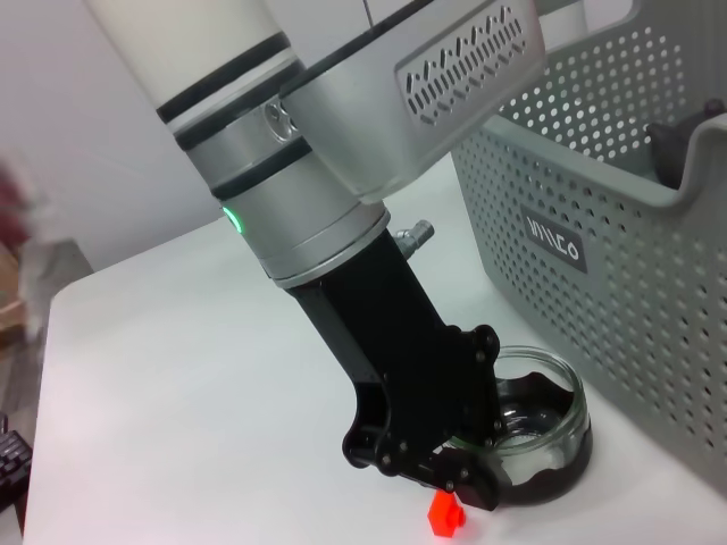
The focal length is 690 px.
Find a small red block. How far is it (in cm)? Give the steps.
Location: (445, 511)
Endpoints: (429, 510), (465, 521)
Apparent span = √((465 - 429)² + (521 - 510)²) = 38 px
Actual span ≈ 1.9 cm
Depth = focal length · actual span / apparent span = 690 · 1.9 / 38 = 34.5 cm
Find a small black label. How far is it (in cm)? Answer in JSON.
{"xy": [557, 239], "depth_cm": 33.3}
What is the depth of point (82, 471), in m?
0.471
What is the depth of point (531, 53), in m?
0.242
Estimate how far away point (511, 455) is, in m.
0.318
